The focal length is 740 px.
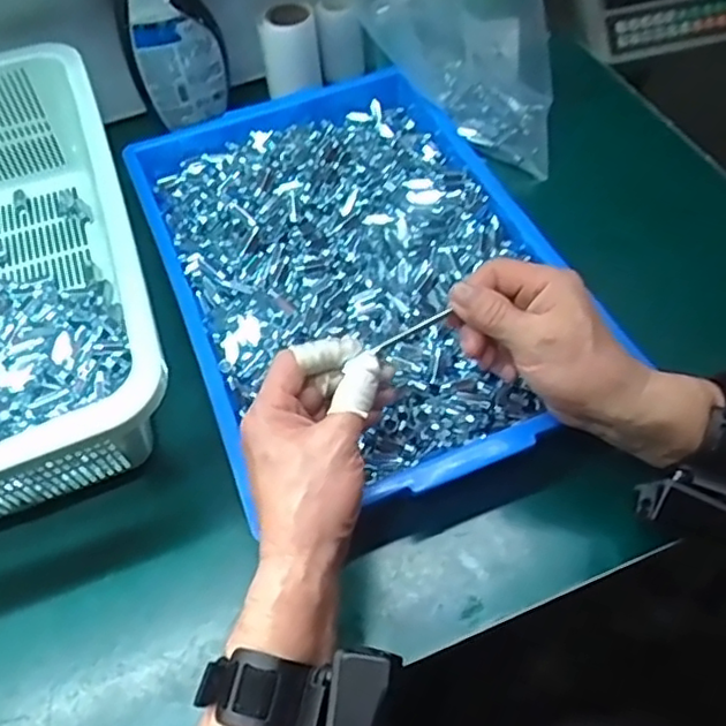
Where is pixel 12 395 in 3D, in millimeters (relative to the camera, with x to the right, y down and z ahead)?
(-250, 23, 527)

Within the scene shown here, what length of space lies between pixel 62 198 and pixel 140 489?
32.3cm

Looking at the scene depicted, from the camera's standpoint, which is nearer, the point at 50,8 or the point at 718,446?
the point at 718,446

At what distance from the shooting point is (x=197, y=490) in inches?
20.41

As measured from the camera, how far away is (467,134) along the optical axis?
73.7cm

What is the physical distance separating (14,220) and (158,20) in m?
0.23

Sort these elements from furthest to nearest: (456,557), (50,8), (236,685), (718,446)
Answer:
1. (50,8)
2. (456,557)
3. (718,446)
4. (236,685)

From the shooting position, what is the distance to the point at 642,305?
888mm

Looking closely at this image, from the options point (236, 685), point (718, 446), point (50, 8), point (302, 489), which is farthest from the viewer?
point (50, 8)

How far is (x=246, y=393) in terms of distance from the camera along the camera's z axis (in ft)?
1.82

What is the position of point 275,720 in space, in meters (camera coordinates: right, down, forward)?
(-0.042, 0.172, 0.356)

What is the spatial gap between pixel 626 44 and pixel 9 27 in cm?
87.3

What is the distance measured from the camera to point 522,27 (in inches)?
26.65

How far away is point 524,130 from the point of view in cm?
72.8

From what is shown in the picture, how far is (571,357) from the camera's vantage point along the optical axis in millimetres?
436

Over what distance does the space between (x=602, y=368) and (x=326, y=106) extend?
1.379 feet

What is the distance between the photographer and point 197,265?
0.60 metres

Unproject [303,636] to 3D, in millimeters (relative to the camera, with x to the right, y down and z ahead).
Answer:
(-30, 138, 372)

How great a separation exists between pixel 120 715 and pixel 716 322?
761 millimetres

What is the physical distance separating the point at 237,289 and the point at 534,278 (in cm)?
24.1

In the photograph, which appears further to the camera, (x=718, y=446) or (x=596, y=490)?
(x=596, y=490)

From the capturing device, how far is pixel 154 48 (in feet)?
2.23

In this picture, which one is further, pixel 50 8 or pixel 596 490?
pixel 50 8
